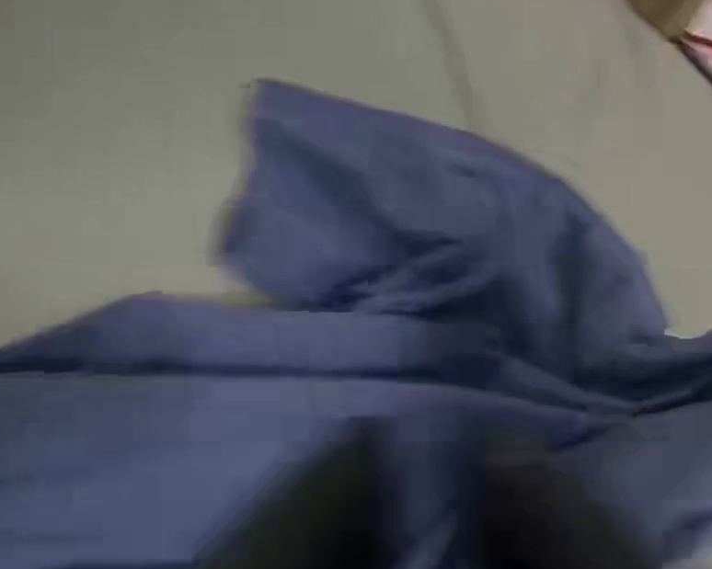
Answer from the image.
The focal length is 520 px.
What is the depth value of the surface at (339, 143)?
[1] 31.0 centimetres
[2] 63.0 centimetres
1

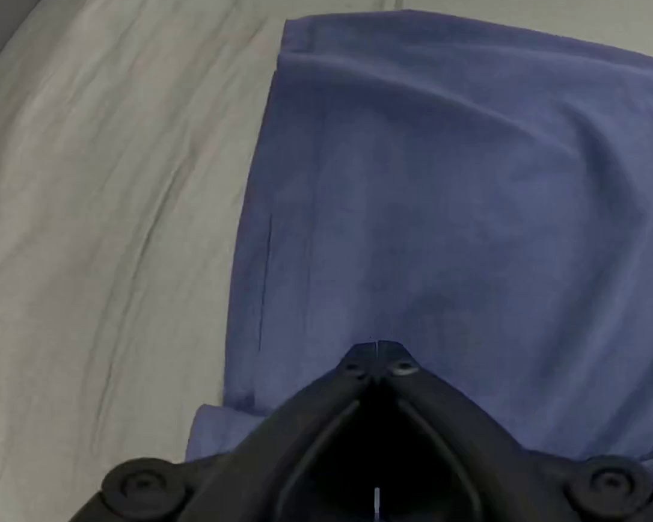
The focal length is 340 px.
What is the depth value of the surface at (528, 284)?
[1] 7.9 centimetres
[2] 13.2 centimetres
2

